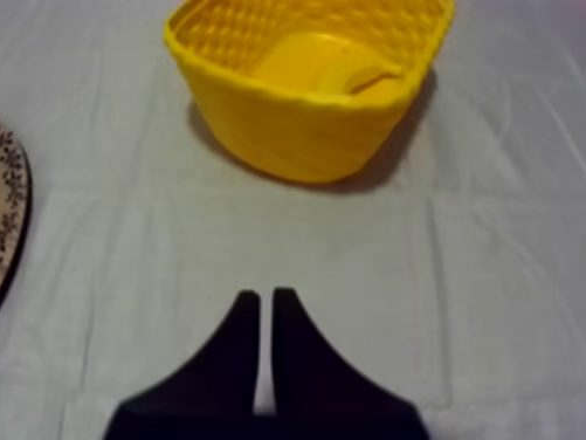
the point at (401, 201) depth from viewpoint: 34.6 centimetres.
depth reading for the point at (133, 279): 30.4 centimetres.
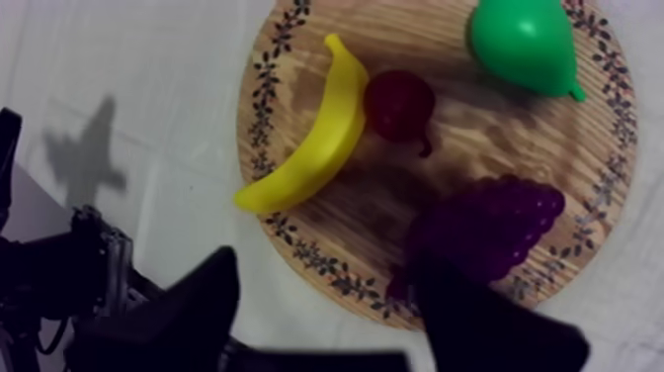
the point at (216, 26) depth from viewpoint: 32.2 centimetres.
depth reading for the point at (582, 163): 23.1 centimetres.
